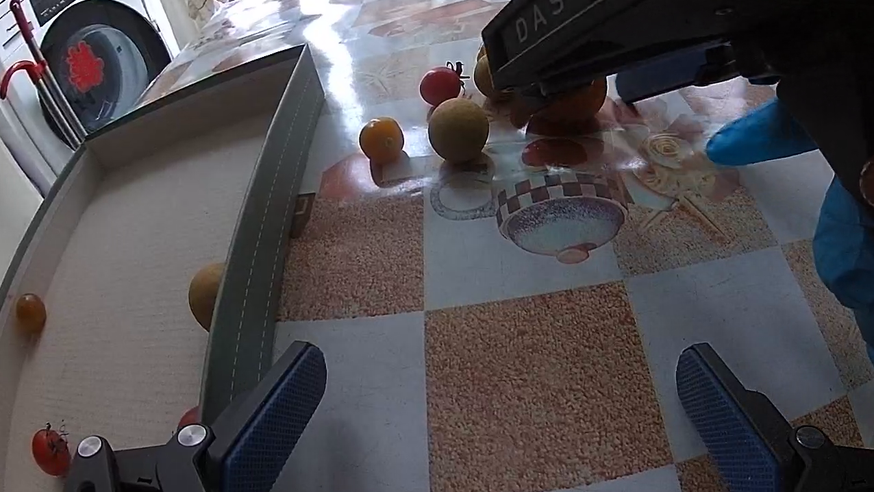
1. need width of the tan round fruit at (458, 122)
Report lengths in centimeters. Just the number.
2.5
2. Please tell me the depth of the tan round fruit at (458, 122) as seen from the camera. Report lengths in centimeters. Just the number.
16.6
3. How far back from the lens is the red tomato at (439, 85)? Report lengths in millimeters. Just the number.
198
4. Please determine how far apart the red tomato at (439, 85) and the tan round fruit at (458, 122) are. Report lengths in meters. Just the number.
0.044
